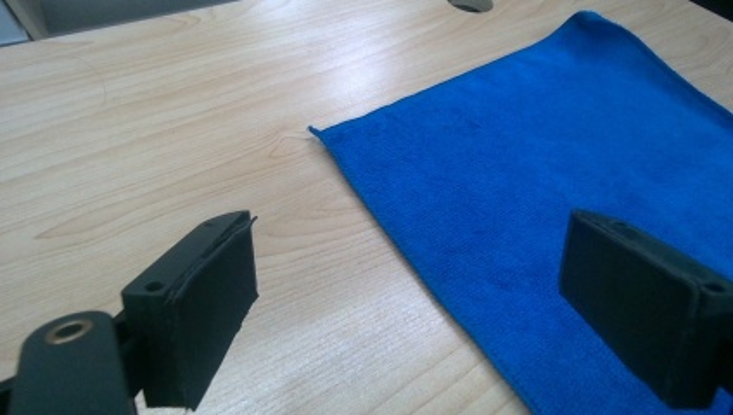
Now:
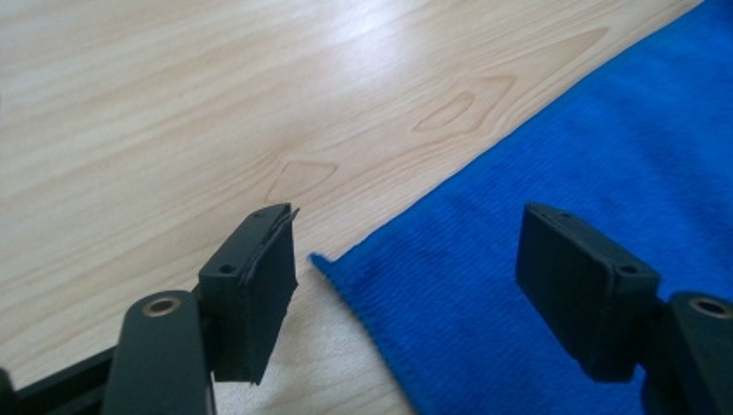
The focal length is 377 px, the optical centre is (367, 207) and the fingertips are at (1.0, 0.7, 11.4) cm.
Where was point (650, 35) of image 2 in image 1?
[519, 51]
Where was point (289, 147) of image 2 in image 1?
[285, 129]
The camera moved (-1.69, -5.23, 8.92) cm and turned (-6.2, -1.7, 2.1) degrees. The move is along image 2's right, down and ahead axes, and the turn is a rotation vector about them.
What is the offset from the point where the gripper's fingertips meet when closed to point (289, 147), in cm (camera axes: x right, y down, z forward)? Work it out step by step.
In image 1: (285, 129)
Lens distortion: small
With the camera's turn undone = (285, 129) rotated by (6.2, 1.7, -2.1) degrees = (291, 89)
Disparity in y = 89 - 147 = -58 px
Pixels from centre = 89 - 207 = -118 px
Depth = (focal length * move down - pixels from centre * move ahead) / disparity = (377 * (-5.23) - (-118) * 8.92) / (-58) = (-1971.71 - (-1052.56)) / (-58) = -919.15 / (-58) = 15.8 cm
Right of the camera = (x - centre x) * depth / focal length = (289 - 367) * 15.8 / 377 = -3.3 cm
Down from the camera = (y - centre y) * depth / focal length = (147 - 207) * 15.8 / 377 = -2.5 cm
From the fingertips = (right, down, depth) - fingertips = (-3.3, -2.5, 15.8) - (1.0, 0.7, 11.4) = (-4.3, -3.2, 4.4) cm
Is that point where the fingertips would close? no
